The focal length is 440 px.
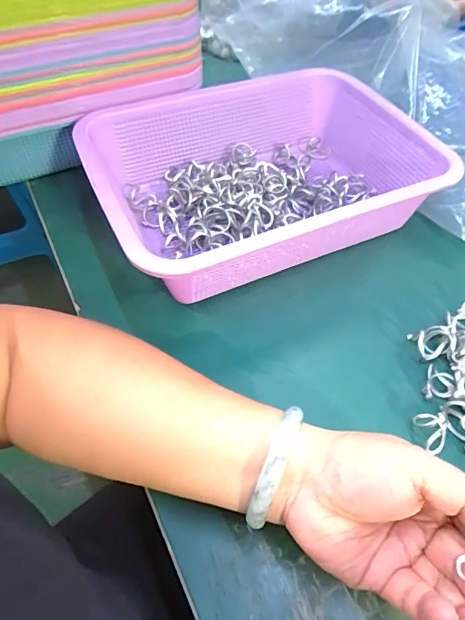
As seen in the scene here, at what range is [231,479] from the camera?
0.238 metres

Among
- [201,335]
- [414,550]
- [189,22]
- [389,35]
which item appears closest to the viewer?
[414,550]

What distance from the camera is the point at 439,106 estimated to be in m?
0.442

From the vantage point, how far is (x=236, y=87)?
44.3 centimetres

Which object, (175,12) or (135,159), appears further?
(135,159)

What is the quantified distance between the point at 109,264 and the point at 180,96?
0.607 feet

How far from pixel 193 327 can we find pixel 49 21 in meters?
0.265

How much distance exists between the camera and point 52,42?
35.9 cm

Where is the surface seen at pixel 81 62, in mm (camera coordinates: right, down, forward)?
(-131, -216, 381)

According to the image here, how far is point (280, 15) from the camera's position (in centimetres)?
53.1

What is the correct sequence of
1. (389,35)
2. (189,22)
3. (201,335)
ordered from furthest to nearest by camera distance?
1. (389,35)
2. (189,22)
3. (201,335)

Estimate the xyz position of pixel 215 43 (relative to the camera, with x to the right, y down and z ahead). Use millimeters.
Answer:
(-26, -414, 667)

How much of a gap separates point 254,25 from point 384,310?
464 millimetres

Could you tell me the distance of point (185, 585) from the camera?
0.258 meters

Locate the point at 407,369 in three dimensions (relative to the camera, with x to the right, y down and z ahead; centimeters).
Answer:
(13.9, 4.7, 34.0)

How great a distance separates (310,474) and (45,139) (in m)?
0.387

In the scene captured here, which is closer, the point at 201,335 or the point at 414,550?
the point at 414,550

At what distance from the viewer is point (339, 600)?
250 millimetres

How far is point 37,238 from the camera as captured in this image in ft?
3.858

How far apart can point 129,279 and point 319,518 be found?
0.249 meters

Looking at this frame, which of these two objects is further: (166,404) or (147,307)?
(147,307)

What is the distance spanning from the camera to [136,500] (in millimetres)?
423

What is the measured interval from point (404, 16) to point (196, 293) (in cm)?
36.6
